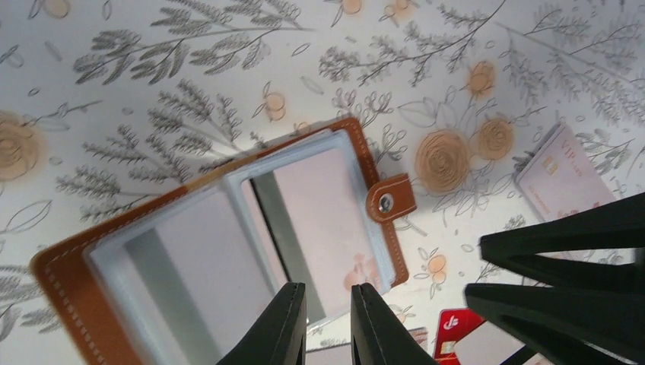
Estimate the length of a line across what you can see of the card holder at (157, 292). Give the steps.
Physical size ≈ 17.5 cm
Edges: (73, 338), (408, 180)
Apparent size = sqrt((408 - 73)^2 + (338 - 180)^2) = 370 px
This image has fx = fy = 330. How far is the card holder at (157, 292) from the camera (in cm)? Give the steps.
Depth = focal length * physical size / apparent size = 330 * 17.5 / 370 = 15.6 cm
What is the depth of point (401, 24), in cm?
18.2
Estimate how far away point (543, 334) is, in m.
0.135
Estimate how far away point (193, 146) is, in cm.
16.0
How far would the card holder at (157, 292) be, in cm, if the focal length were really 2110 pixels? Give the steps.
Depth = focal length * physical size / apparent size = 2110 * 17.5 / 370 = 99.8 cm
